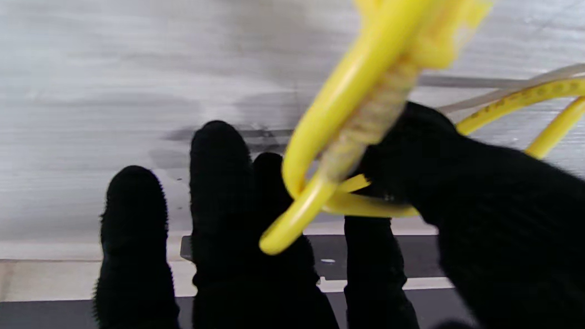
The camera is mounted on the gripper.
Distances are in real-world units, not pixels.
Could you work out the distance between point 545,45 and point 299,68? Around 63 mm, point to point.
What depth would a depth sensor at the camera report for point 556,153? Its depth is about 158 mm.
What is the depth value of point 299,68? 77 mm from the camera.
Could you check if point 509,119 is closer to the camera than 150 mm? yes
what's the real distance point 92,98 to point 509,119 Around 142 mm.
Depth reading at point 298,78? 81 mm, roughly.
